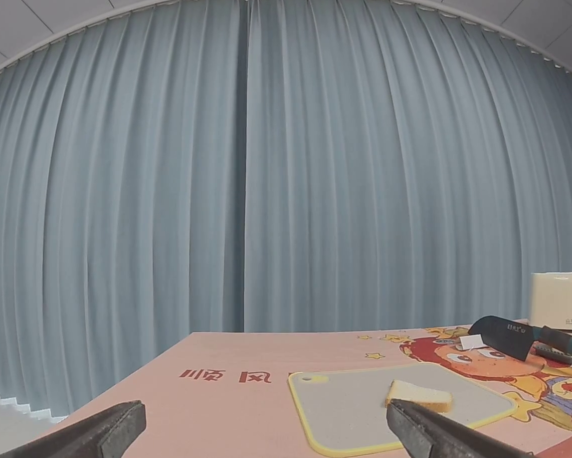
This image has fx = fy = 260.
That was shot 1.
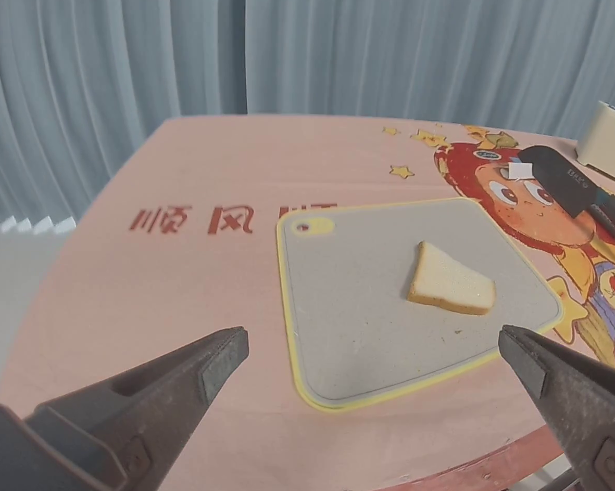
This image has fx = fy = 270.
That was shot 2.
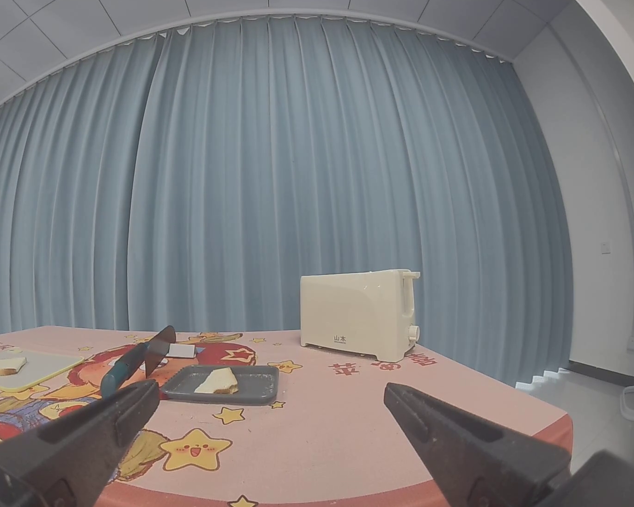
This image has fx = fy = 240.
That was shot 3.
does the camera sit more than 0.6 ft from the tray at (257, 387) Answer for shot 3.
Yes.
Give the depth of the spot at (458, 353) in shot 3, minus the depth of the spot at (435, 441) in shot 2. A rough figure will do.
4 ft.
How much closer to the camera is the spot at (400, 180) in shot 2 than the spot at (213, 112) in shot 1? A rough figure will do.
3 ft.
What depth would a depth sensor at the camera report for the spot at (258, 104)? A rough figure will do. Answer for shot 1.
Approximately 4 ft.
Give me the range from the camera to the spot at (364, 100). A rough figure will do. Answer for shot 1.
Approximately 5 ft.
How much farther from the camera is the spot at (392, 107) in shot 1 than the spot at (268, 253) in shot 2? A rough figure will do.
4 ft.
